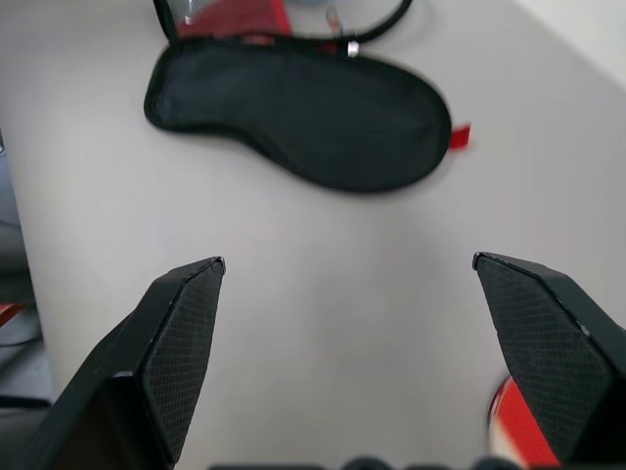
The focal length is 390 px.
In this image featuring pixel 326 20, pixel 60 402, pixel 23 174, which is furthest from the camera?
pixel 326 20

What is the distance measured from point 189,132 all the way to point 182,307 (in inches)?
10.31

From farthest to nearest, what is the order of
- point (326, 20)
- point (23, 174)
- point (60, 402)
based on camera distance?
point (326, 20)
point (23, 174)
point (60, 402)

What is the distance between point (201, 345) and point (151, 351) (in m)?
0.024

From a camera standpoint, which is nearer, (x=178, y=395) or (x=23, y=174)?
(x=178, y=395)

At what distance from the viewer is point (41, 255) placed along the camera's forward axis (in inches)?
10.03

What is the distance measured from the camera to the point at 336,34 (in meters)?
0.382

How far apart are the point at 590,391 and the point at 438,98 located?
334mm

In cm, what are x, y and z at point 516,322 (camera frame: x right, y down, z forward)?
(4.6, 1.9, 8.5)

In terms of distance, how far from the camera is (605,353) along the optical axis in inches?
2.37

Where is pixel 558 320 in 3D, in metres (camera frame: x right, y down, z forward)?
(0.046, 0.016, 0.070)

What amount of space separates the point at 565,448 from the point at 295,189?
240mm

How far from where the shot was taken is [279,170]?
298 mm

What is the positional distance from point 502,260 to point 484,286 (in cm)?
1.2

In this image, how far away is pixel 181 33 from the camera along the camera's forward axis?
0.356 metres

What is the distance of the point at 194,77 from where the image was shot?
33.2 cm

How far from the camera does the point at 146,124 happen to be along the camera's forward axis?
0.307m

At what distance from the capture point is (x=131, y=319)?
0.067 meters

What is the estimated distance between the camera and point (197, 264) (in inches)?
3.73

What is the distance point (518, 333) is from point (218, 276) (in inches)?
2.90

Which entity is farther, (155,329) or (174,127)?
(174,127)

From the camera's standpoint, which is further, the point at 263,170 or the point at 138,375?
the point at 263,170

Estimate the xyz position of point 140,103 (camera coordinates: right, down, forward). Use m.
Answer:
(-0.139, -0.109, 0.318)
